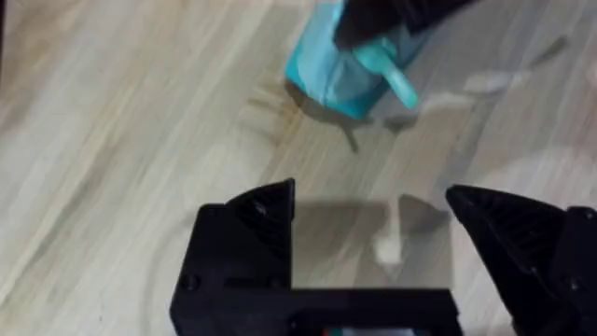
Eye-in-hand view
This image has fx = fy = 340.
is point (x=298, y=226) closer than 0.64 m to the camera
yes
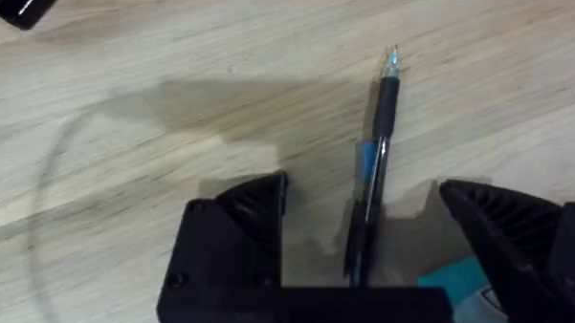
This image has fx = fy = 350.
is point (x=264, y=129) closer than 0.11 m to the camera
no
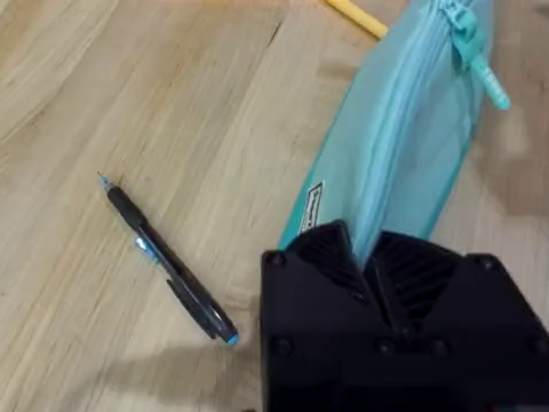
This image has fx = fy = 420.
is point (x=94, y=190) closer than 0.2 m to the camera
no
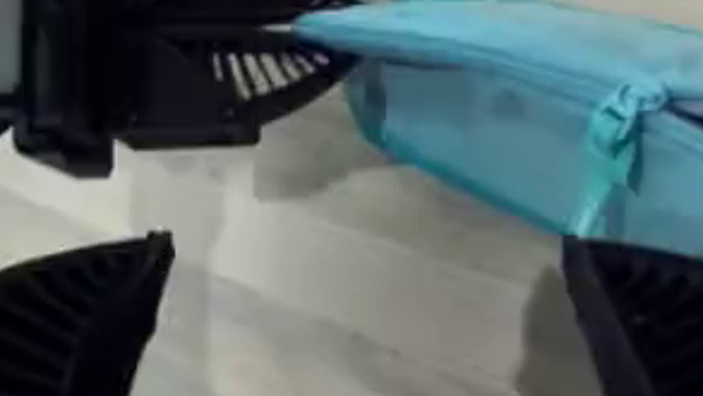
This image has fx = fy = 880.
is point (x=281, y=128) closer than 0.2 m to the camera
no
